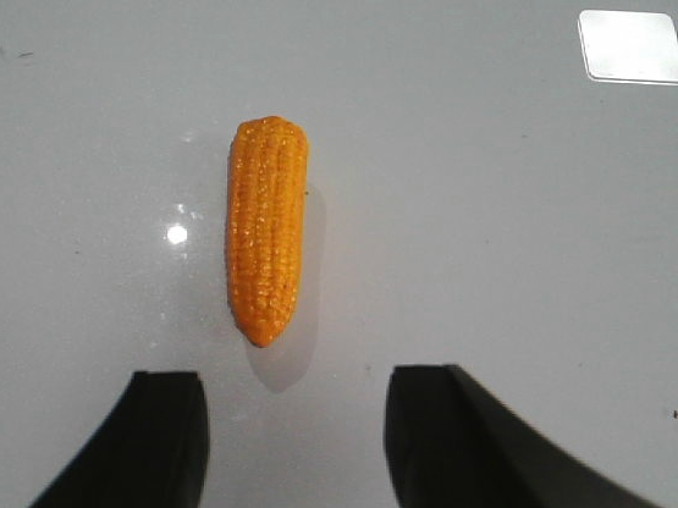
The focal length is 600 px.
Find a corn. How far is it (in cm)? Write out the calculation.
Position in the image: (269, 150)
Opposite edges: (256, 344), (271, 116)
Apparent size = sqrt((271 - 256)^2 + (344 - 116)^2) = 228 px
Real size ≈ 13.2 cm
Depth = focal length * real size / apparent size = 600 * 13.2 / 228 = 34.7 cm
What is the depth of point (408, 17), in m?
0.449
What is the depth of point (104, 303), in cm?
33.9
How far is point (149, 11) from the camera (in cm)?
45.9
